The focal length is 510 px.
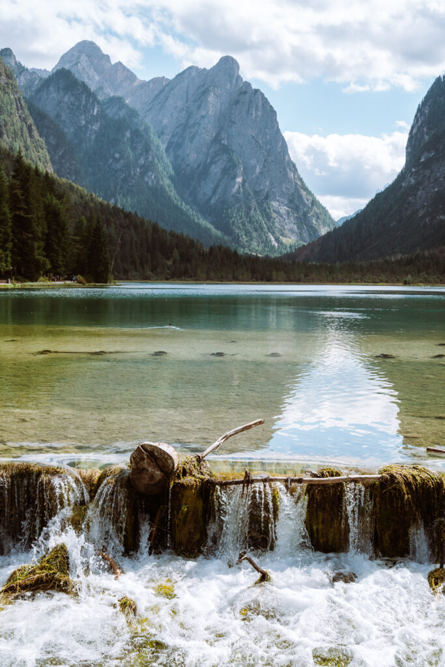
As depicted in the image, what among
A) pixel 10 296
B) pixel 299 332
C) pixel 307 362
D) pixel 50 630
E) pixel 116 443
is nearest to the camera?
pixel 50 630

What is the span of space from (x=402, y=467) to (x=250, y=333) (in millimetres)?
25901

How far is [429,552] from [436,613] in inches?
58.4

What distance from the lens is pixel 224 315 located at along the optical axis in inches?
1960

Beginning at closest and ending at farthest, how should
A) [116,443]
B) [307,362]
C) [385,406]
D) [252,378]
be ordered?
1. [116,443]
2. [385,406]
3. [252,378]
4. [307,362]

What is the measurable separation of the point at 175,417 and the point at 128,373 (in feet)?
22.6

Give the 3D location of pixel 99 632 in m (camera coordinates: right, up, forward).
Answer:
(-1.48, -3.60, 6.15)

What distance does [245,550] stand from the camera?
798 centimetres

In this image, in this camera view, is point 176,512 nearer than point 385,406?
Yes

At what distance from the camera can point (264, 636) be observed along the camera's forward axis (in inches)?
240

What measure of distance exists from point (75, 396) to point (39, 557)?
309 inches

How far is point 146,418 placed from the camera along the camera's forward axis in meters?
13.0

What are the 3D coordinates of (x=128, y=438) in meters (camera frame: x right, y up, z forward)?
(-2.04, -2.29, 11.13)

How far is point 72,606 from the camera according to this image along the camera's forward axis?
6.71 metres

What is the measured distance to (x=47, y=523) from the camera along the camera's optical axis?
8.24 m

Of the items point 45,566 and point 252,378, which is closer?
point 45,566

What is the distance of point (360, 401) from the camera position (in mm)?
15500

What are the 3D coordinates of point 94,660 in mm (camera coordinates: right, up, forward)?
(-1421, -3616, 5660)

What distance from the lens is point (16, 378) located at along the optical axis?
17969 mm

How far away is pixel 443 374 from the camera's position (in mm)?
19578

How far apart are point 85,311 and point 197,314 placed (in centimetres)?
1114

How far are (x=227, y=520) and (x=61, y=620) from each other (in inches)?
110

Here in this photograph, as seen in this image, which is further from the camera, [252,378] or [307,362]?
[307,362]
